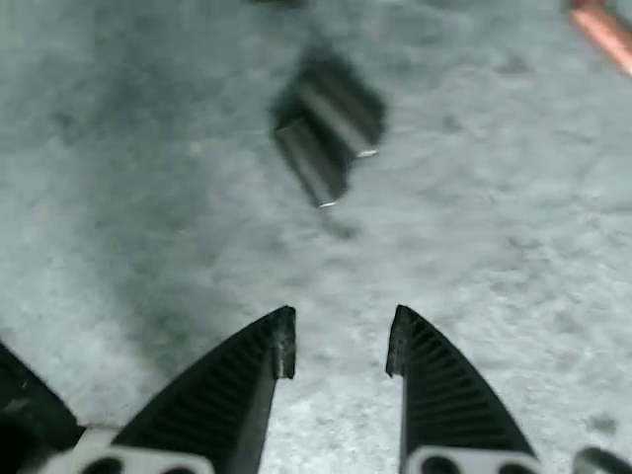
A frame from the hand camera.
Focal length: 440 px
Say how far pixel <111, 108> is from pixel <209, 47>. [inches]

Approximately 1.9in.

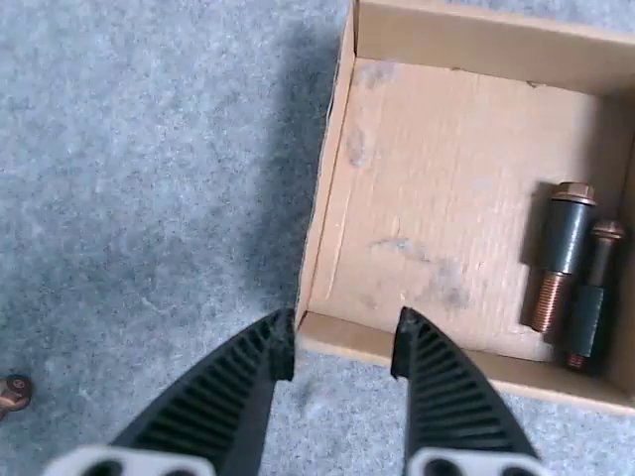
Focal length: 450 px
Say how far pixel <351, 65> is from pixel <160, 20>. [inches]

Approximately 4.4in.

